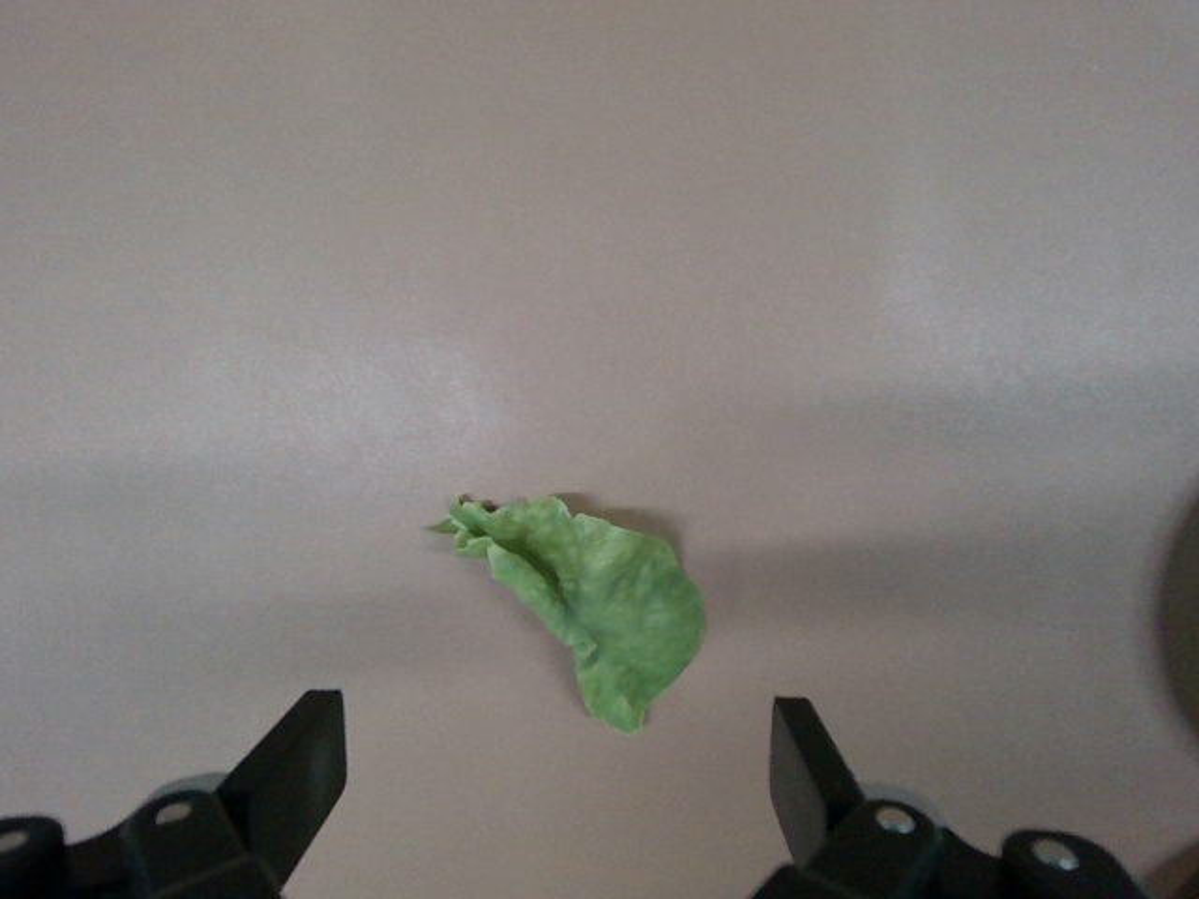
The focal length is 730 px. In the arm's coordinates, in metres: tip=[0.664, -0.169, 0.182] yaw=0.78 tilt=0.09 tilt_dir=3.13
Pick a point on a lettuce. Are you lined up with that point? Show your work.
Lettuce: at (592, 598)
Going straight down, the gripper lands at: (603, 590)
Error right in the image ≈ -0.005 m
Error up in the image ≈ -0.004 m
Image right, in the arm's axes = (cos(yaw), sin(yaw)) = (cos(0.78), sin(0.78)) = (0.711, 0.703)
Image up, in the arm's axes = (-sin(yaw), cos(yaw)) = (-0.703, 0.711)
Move = error right × image right + error up × image up = -0.005 × (0.711, 0.703) + (-0.004) × (-0.703, 0.711) = (-0.001, -0.006) m
New position = tip + move = (0.664, -0.169) + (-0.001, -0.006) = (0.663, -0.175) m
Distance to move = √((-0.001)² + (-0.006)²) = 0.006 m
Lined up (within 0.02 m)? 0.006 < 0.02, so yes
